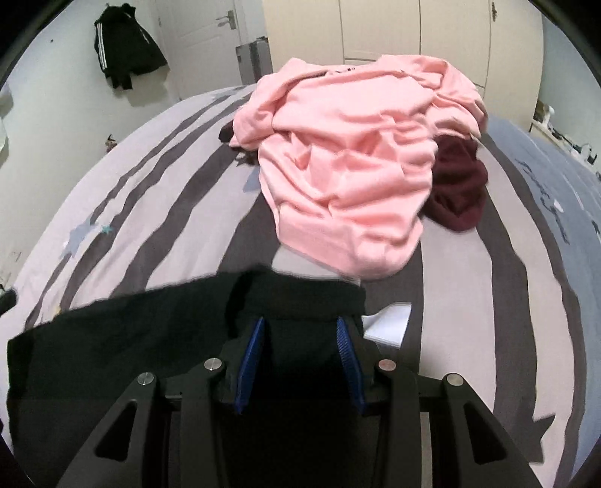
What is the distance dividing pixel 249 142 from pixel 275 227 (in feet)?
0.359

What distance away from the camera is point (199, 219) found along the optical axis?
194 millimetres

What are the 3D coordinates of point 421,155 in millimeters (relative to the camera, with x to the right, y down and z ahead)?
(87, -77, 138)

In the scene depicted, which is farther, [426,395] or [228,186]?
[228,186]

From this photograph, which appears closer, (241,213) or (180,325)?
(180,325)

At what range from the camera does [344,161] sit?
151 mm

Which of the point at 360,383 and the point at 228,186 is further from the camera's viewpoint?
the point at 228,186

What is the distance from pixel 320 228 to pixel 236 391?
10.9 centimetres

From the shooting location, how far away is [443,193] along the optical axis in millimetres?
149

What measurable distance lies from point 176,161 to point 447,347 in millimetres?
362

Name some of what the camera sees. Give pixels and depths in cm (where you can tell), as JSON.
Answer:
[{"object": "black garment", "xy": [124, 338], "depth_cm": 12.1}, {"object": "white paper", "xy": [390, 326], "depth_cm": 12.1}, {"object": "dark maroon garment", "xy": [458, 187], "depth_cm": 14.6}, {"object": "crumpled pink garment", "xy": [349, 165], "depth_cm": 14.9}, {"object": "black jacket", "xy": [124, 45]}]

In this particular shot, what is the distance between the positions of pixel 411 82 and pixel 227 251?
26.3 cm

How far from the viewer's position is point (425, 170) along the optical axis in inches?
5.50

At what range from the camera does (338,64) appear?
0.843 metres

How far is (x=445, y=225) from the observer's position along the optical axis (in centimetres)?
15.7

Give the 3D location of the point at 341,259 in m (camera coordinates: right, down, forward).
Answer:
(0.026, -0.002, 0.144)

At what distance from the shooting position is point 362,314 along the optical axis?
4.81 inches

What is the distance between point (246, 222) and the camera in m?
0.184
